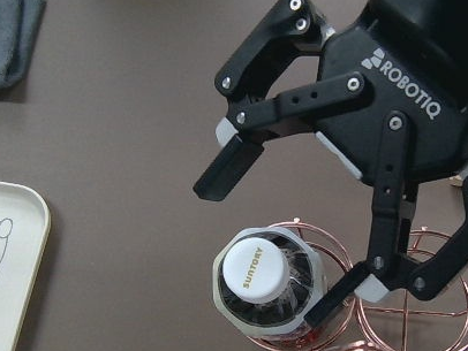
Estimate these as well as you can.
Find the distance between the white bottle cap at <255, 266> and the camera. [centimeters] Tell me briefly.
About 25.8 centimeters.
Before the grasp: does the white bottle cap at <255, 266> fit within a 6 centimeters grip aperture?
Yes
